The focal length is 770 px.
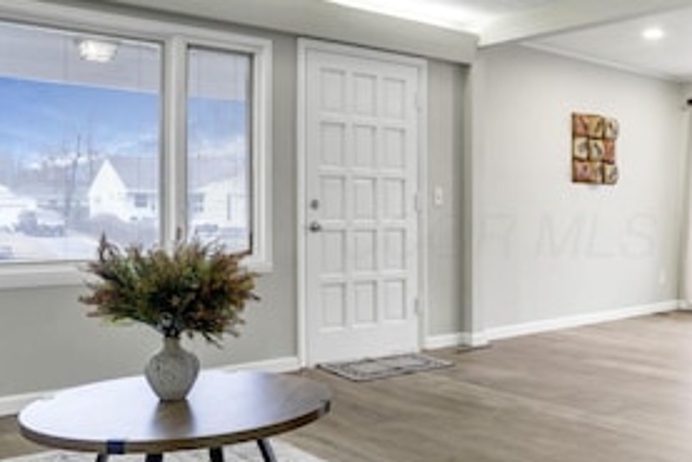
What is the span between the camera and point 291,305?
521 centimetres

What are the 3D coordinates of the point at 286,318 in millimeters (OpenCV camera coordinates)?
(-352, 570, 5194)

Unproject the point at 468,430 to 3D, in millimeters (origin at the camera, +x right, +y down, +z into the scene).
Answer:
(594, 953, 3635)

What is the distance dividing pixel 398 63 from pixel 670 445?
3424 millimetres

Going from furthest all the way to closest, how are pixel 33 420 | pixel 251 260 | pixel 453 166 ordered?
pixel 453 166 → pixel 251 260 → pixel 33 420

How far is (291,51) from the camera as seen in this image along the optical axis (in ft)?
17.0

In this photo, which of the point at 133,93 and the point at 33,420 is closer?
the point at 33,420

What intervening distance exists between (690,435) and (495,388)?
1.35m

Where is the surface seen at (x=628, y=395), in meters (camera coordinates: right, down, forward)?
(1.60, 0.94, 4.16)

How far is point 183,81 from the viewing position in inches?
192

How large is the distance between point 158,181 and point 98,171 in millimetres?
324

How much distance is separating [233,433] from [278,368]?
3160 millimetres

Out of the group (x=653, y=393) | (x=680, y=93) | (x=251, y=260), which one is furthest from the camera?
(x=680, y=93)

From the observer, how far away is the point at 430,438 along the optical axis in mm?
3543

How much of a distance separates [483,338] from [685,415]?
7.97ft

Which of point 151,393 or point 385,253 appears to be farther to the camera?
point 385,253

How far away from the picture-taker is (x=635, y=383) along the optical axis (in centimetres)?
445

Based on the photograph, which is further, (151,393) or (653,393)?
(653,393)

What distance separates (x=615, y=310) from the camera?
23.4 feet

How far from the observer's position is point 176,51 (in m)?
4.85

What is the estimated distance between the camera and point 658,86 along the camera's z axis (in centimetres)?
752

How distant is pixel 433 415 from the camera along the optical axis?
12.9 feet

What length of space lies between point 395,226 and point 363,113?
843 millimetres
